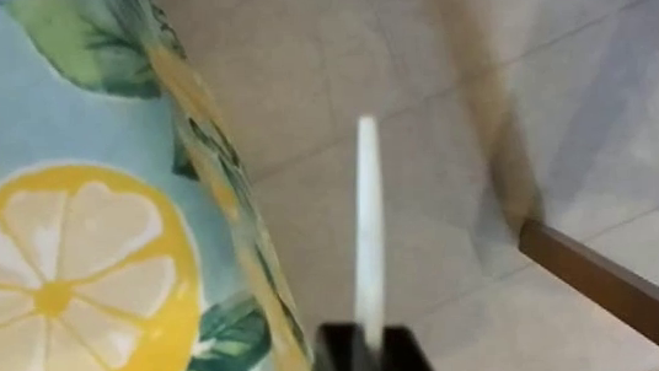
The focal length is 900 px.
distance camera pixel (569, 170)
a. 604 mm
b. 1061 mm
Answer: b
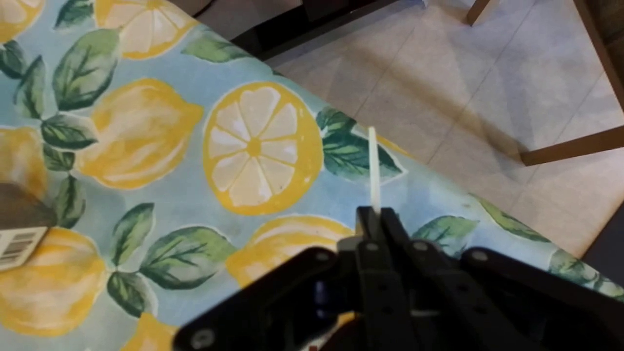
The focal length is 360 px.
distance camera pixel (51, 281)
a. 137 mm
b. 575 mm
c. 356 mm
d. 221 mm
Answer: d
